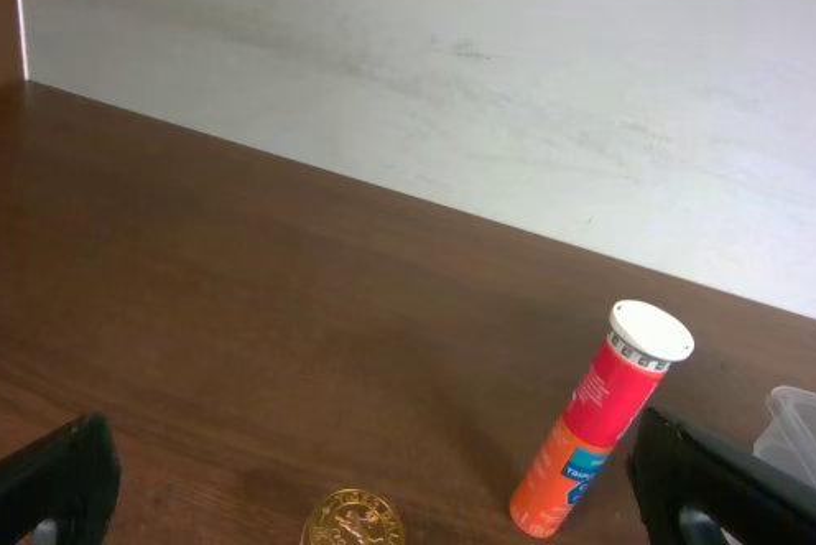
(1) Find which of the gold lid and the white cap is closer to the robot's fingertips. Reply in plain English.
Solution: Pretty sure it's the white cap.
